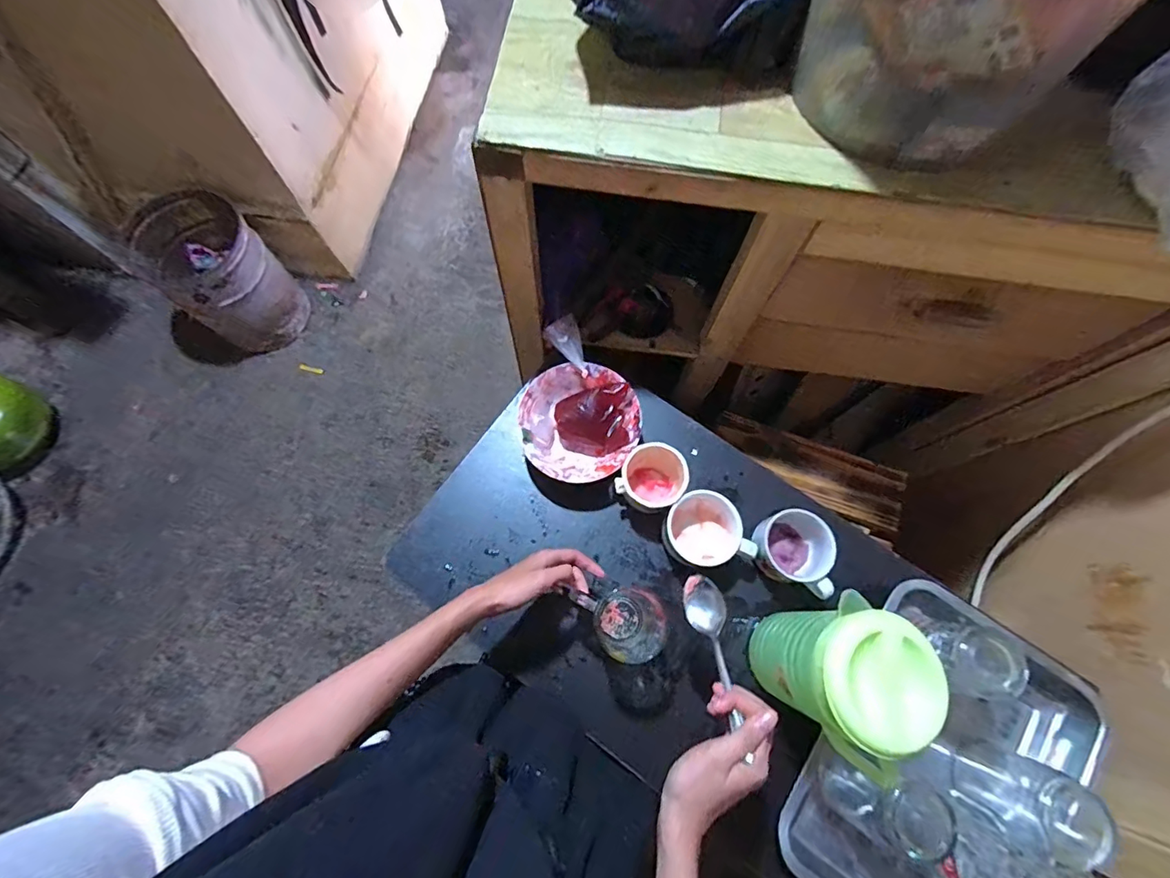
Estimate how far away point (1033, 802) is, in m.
0.485
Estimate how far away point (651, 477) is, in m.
0.591
